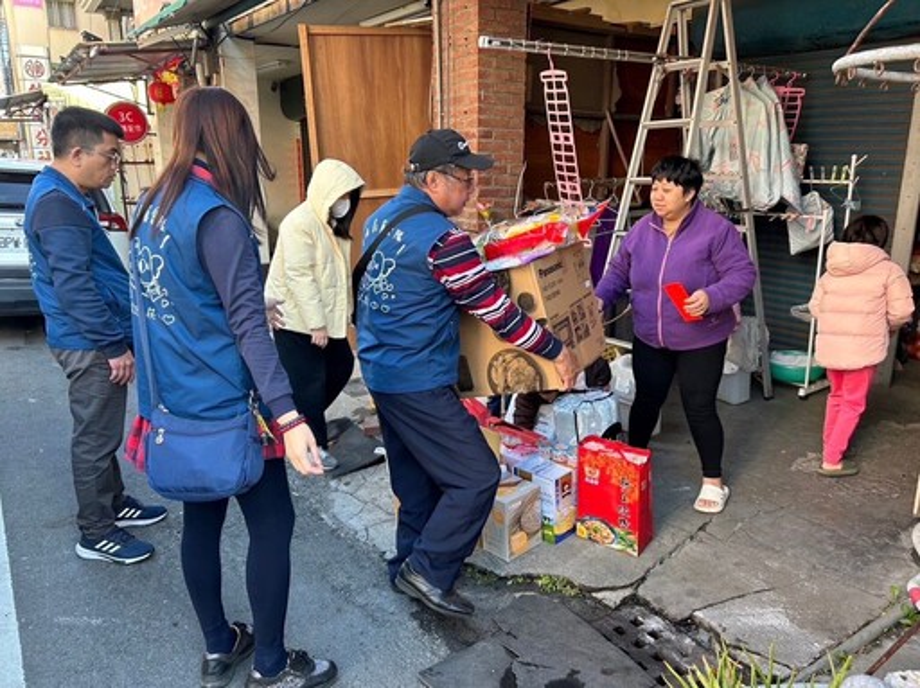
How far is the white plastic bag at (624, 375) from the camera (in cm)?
449.6
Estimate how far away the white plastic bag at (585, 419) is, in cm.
366.4
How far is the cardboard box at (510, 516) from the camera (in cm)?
316.4
